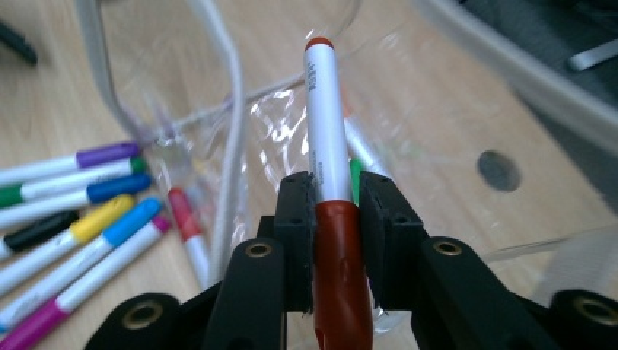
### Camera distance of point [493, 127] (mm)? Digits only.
346

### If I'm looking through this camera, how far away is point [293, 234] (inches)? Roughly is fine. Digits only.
3

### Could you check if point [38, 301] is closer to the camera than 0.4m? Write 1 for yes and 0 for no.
1

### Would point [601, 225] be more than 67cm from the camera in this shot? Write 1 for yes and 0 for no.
0

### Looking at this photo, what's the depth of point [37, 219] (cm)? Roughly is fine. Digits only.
25

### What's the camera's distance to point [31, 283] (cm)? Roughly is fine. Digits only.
24

